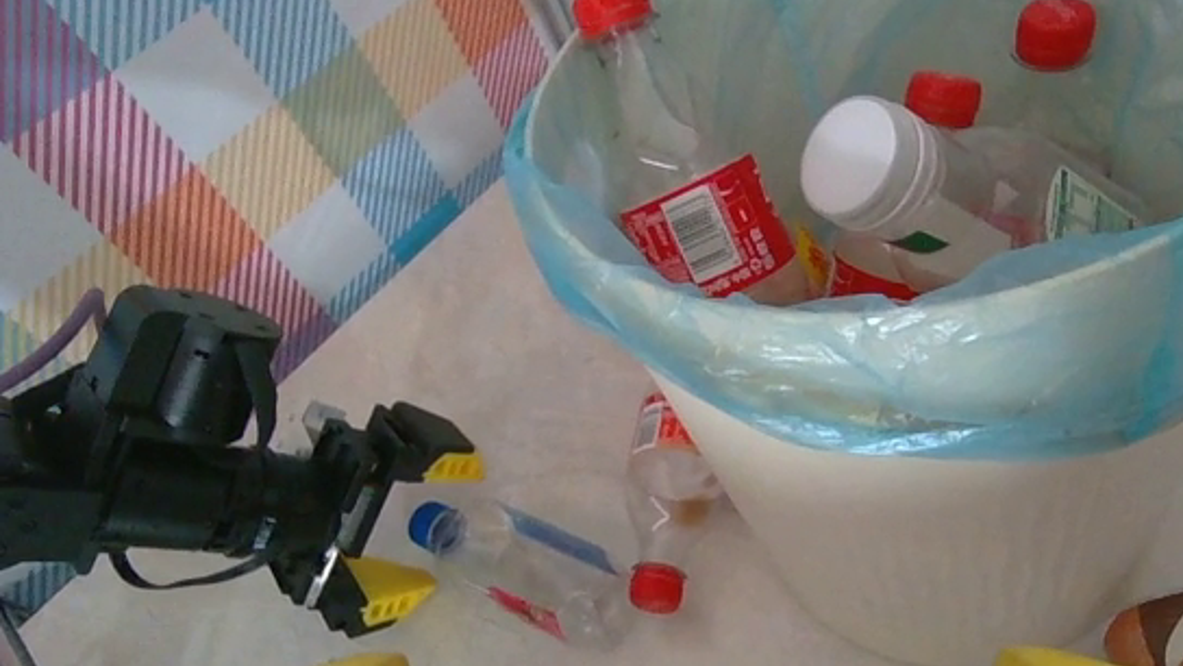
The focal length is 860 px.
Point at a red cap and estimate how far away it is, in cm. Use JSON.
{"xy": [1055, 31], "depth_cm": 34.5}
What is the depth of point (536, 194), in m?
0.277
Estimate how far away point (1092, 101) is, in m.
0.362
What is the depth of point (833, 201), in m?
0.266
